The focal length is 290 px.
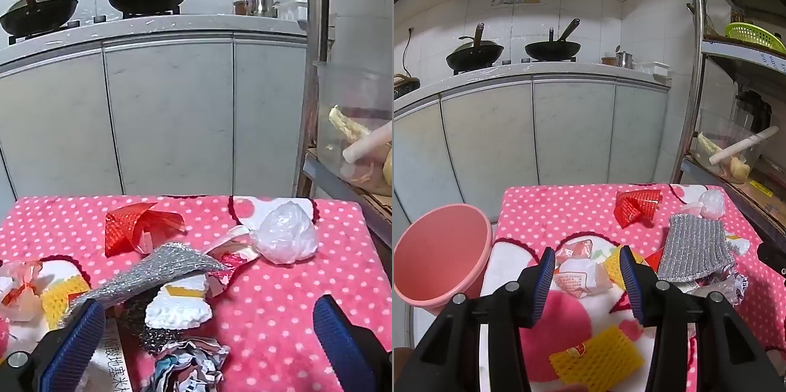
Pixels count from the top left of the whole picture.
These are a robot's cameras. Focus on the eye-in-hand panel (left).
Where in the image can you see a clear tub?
[386, 127]

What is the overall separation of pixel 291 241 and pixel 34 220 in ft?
1.137

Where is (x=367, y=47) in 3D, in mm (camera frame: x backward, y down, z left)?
(-694, -475, -520)

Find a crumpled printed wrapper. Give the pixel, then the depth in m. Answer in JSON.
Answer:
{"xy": [189, 385], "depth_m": 0.139}

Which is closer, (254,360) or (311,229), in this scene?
(254,360)

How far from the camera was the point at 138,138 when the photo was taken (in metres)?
0.898

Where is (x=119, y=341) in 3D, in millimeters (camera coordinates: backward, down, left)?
(-190, 106, 58)

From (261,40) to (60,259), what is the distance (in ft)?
2.789

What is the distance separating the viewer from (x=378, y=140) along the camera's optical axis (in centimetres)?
36.8

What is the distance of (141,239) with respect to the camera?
28.7 centimetres

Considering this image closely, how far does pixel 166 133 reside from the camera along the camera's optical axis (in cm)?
91.1

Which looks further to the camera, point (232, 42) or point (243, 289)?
point (232, 42)

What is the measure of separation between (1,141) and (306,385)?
0.997 m

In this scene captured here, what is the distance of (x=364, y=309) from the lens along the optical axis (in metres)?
0.224

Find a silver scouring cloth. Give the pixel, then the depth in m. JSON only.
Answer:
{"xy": [151, 272], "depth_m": 0.178}

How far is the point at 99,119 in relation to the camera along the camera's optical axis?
836mm

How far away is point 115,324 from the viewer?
202 millimetres

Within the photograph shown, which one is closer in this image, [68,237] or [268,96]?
[68,237]

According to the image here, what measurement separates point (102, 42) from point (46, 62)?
0.176 m

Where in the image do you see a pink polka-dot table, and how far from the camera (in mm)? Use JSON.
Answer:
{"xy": [278, 324], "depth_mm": 227}

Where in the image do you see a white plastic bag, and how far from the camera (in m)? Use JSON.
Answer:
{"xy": [286, 232], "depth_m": 0.273}

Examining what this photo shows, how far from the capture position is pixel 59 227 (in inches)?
14.19
